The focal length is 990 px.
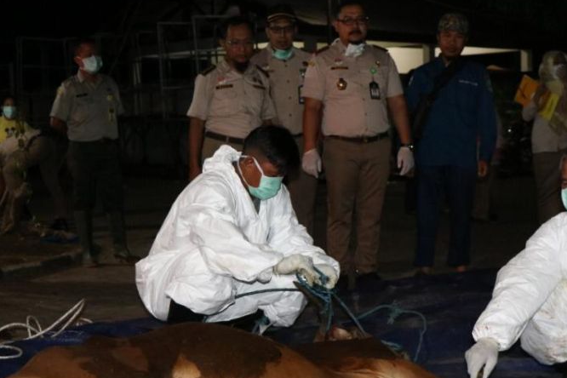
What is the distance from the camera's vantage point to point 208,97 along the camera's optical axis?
22.8 feet

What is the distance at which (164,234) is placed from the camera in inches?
182

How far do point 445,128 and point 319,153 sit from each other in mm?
1235

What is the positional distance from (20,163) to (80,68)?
7.87ft

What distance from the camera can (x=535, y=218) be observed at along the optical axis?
10582 mm

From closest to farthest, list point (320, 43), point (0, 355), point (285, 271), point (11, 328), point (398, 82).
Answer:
point (285, 271), point (0, 355), point (11, 328), point (398, 82), point (320, 43)

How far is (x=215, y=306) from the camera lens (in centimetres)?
440

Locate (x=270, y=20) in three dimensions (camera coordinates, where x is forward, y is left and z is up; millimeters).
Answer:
(7068, 89, 1183)

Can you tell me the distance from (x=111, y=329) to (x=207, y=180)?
1359 millimetres

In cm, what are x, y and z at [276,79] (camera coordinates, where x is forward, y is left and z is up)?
(718, 5, 78)

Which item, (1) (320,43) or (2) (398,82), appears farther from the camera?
(1) (320,43)

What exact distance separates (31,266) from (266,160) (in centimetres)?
428

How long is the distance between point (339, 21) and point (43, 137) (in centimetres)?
473

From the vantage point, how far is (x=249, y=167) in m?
4.38

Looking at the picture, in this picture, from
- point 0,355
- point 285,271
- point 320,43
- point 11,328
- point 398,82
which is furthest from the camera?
point 320,43

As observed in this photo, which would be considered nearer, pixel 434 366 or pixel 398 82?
pixel 434 366

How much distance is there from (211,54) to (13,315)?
12.5m

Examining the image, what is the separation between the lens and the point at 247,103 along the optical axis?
6818 millimetres

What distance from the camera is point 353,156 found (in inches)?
265

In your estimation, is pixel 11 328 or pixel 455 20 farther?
pixel 455 20

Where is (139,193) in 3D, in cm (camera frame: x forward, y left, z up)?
(1647, 237, -8)

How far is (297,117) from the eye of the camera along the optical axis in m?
7.22

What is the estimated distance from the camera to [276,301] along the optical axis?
468 centimetres
